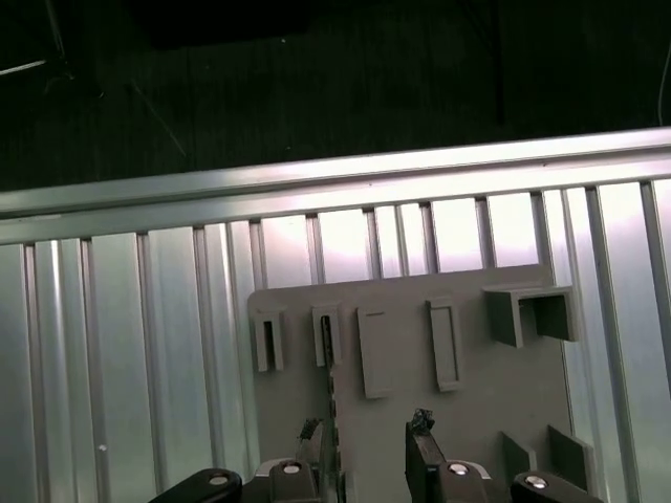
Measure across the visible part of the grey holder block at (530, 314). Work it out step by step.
Real size: about 4.8 cm
Edges: (490, 319), (572, 309)
Size in pixels = sqrt((572 - 490)^2 + (319 - 309)^2) = 83 px
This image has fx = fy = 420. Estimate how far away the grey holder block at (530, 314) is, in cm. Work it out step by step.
Depth = focal length * real size / size in pixels = 420 * 4.8 / 83 = 24.3 cm
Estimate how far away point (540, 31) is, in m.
1.164
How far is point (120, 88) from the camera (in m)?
1.126
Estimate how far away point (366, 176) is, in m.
0.291
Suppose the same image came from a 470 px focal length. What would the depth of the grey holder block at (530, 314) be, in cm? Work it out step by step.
Depth = focal length * real size / size in pixels = 470 * 4.8 / 83 = 27.2 cm
